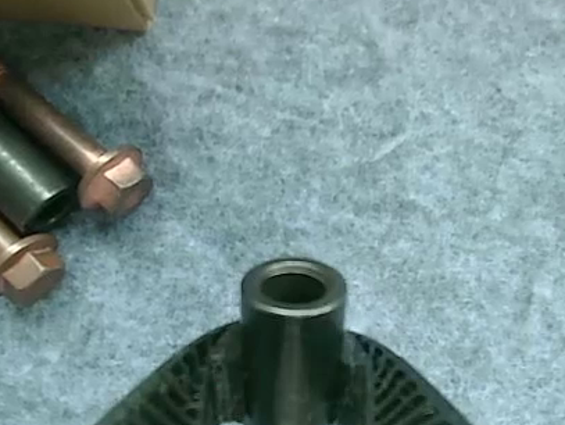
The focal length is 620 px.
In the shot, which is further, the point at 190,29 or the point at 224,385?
the point at 190,29

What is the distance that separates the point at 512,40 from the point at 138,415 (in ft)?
0.46

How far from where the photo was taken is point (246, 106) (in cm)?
17.4

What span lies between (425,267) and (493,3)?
0.252 ft

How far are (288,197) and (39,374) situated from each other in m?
0.08

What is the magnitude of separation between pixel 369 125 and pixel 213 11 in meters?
0.05

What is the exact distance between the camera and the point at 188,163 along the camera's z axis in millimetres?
173

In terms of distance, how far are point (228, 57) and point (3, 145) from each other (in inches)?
2.43

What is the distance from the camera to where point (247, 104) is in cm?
17.4

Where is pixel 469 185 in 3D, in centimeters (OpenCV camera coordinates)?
(5.2, -0.7, 16.9)

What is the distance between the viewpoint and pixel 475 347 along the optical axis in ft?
0.54

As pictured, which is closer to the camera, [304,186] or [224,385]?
[224,385]

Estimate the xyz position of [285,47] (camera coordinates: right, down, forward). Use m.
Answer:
(0.001, -0.046, 0.175)

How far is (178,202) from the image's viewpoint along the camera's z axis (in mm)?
172

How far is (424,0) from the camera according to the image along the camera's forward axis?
175 millimetres

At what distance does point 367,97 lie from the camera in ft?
0.57

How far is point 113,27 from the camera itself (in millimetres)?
177

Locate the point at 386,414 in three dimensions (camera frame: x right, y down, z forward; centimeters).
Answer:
(1.7, 3.2, 9.8)

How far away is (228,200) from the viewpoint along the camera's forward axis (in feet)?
0.56

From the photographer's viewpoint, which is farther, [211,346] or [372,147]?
[372,147]

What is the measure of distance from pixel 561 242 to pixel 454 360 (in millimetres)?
44
